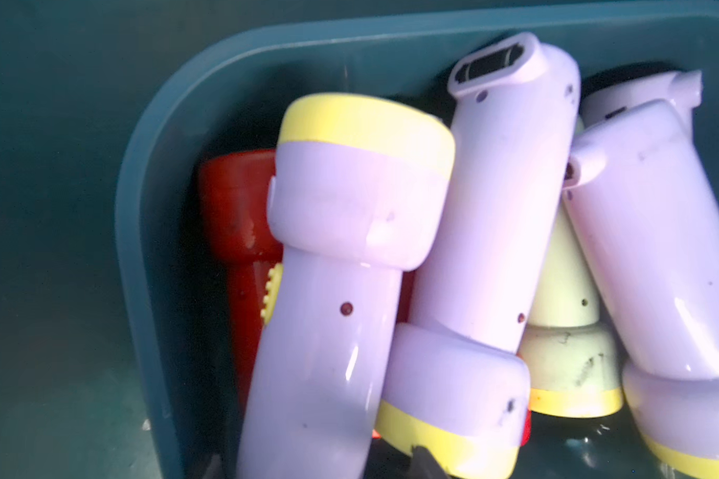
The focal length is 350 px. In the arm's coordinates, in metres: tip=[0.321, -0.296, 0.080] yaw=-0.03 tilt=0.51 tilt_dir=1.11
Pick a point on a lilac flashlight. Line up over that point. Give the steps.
Lilac flashlight: pixel (323, 297)
Going straight down, the gripper lands at: (315, 441)
Gap right in the picture ≈ 0.001 m
Gap up in the picture ≈ 0.038 m
Picture right, in the arm's axes = (cos(yaw), sin(yaw)) = (cos(-0.03), sin(-0.03)) = (1.000, -0.030)
Picture up, in the arm's axes = (-sin(yaw), cos(yaw)) = (0.030, 1.000)
Move = gap right × picture right + gap up × picture up = 0.001 × (1.000, -0.030) + 0.038 × (0.030, 1.000) = (0.002, 0.038) m
Goal = tip + move = (0.321, -0.296) + (0.002, 0.038) = (0.323, -0.258) m
Length of the move = √(0.002² + 0.038²) = 0.038 m
Lined up to begin with (within 0.02 m)? 0.038 ≥ 0.02, so no
